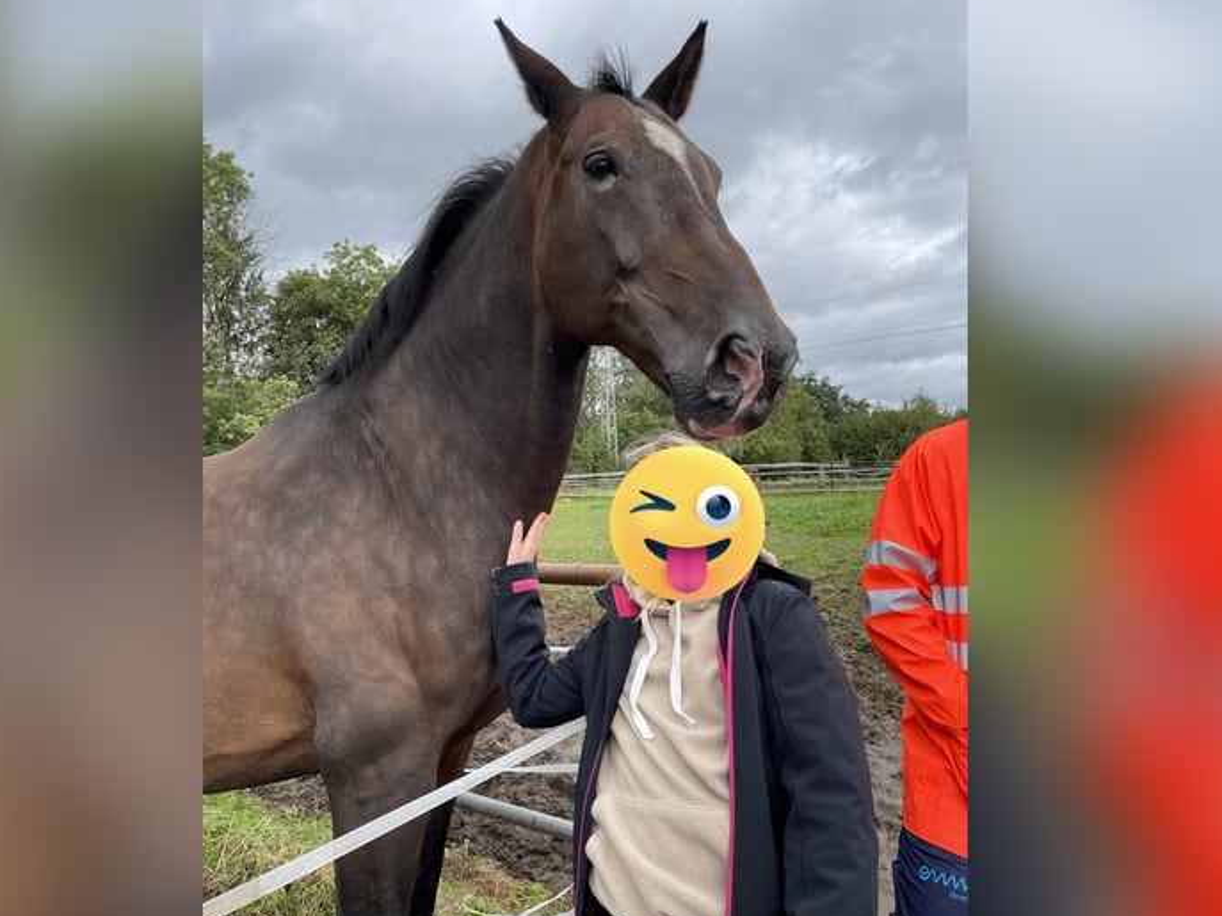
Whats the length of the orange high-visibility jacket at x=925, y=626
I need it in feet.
Maybe 2.2 feet.
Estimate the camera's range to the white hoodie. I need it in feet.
Estimated at 4.4 feet.
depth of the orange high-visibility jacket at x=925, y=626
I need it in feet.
5.0 feet from the camera.
